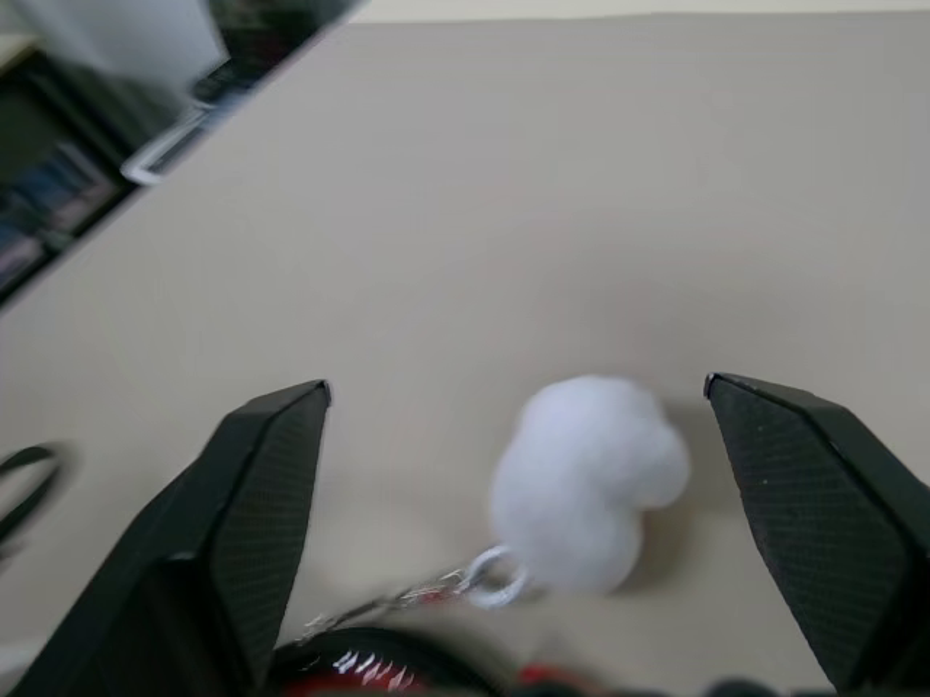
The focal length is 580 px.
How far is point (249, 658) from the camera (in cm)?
6.7
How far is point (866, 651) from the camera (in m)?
0.066
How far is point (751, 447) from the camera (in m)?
0.091
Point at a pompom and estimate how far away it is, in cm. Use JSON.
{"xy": [587, 479], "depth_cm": 15.7}
